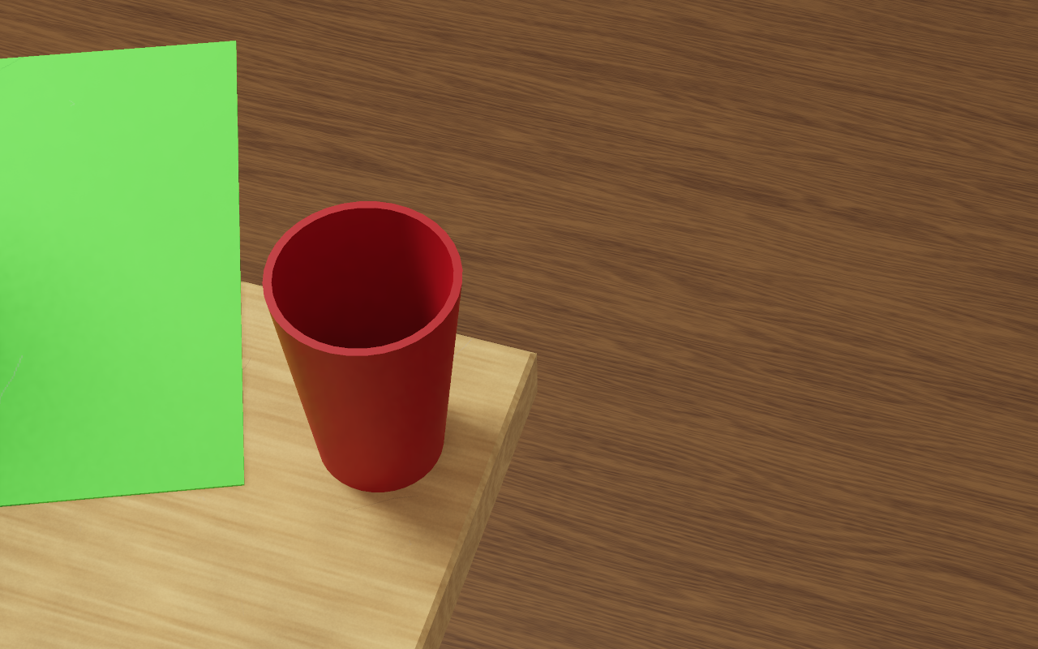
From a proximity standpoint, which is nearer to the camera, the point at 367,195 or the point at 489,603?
the point at 489,603

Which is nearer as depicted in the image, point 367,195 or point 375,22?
point 367,195

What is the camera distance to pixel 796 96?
1.743 metres

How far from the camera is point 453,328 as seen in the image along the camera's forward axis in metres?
0.685

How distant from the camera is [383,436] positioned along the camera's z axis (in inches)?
27.73

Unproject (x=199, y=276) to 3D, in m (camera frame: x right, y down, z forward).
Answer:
(-0.126, -0.019, 0.802)

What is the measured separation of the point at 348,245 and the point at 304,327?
1.33 inches

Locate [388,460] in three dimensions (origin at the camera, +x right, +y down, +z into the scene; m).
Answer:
(-0.046, 0.048, 0.720)

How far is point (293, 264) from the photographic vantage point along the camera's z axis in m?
0.697

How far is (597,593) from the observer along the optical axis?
4.736 feet

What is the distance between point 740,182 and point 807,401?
0.227 meters

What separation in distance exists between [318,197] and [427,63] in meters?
0.177

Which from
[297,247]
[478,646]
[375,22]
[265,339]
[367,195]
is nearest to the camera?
[297,247]

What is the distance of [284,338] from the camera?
673 mm

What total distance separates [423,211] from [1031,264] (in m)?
0.492

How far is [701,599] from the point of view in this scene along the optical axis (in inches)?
56.69

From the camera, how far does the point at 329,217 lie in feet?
2.286

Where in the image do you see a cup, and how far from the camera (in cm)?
(364, 303), 73.0 cm
